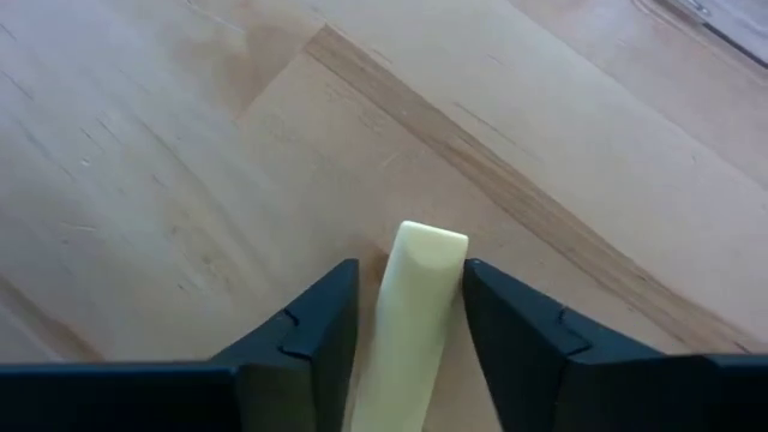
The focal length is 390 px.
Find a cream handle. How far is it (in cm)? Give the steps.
Position in the image: (409, 313)
Edge pixels: (375, 325), (444, 343)
Apparent size = √((444 - 375)² + (343 - 325)²) = 71 px
True size ≈ 1.6 cm
Depth = focal length × true size / apparent size = 390 × 1.6 / 71 = 8.8 cm
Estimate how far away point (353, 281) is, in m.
0.092
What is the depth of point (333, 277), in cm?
9.1
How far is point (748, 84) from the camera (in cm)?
10.8
